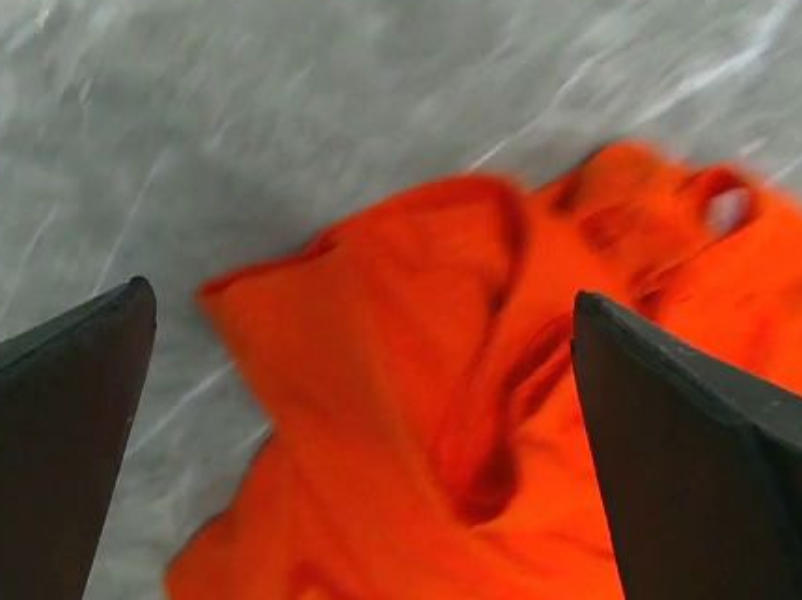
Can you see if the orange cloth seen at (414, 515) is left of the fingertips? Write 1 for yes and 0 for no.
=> 0
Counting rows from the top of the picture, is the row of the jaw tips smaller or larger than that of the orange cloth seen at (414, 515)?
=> The row number is smaller for the jaw tips.
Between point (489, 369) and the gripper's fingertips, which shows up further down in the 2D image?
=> Point (489, 369) is further down in the 2D image.
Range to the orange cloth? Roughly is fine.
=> Close to 11 inches.
